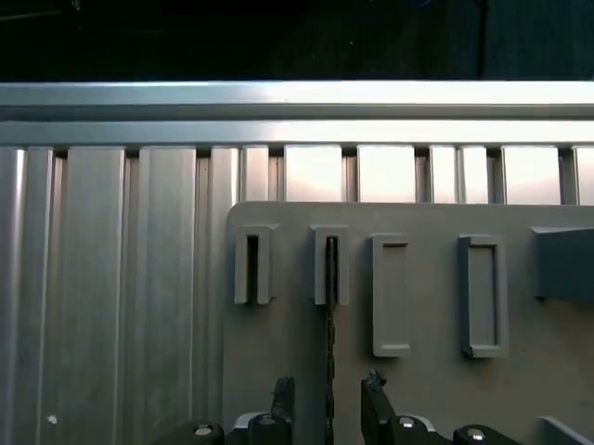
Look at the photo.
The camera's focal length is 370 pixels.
From the camera, how far is the spot at (124,222)?
a) 13.0 cm
b) 19.3 cm
=> b
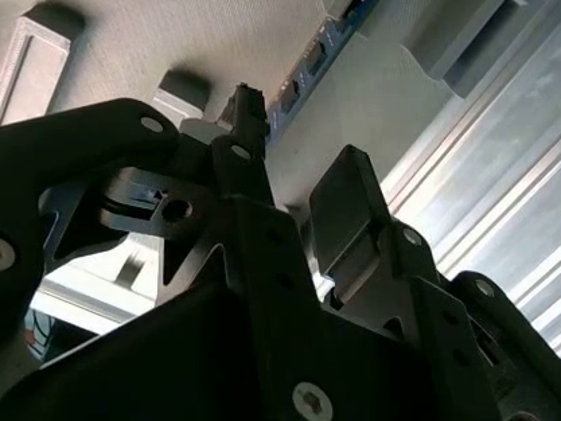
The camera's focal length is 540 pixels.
From the camera, how far is the spot at (533,362)?
a) 3.0 cm
b) 5.7 cm
c) 1.6 cm
d) 10.8 cm
=> d
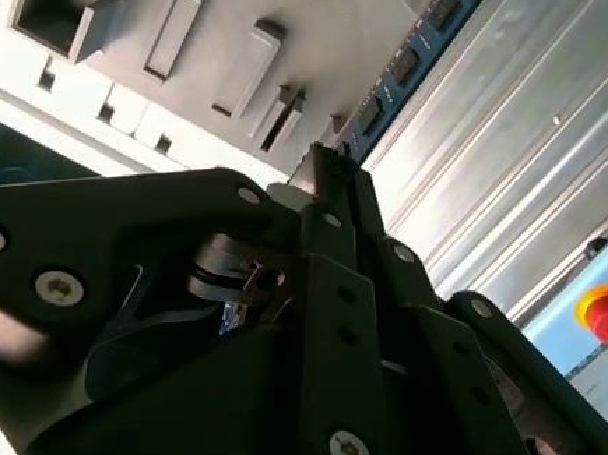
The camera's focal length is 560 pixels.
From the camera, how far is the spot at (44,434)?
a) 1.0 cm
b) 6.1 cm
c) 1.8 cm
d) 3.3 cm
=> b
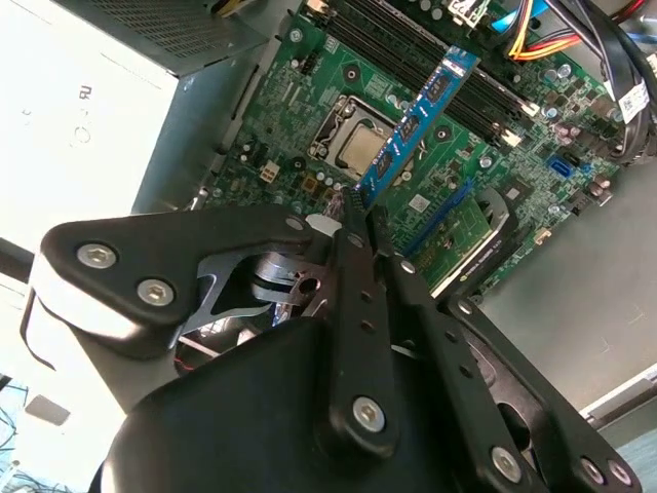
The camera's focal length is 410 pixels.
From the camera, how far is the spot at (316,196)?
a) 31.8 cm
b) 9.2 cm
c) 17.1 cm
=> a
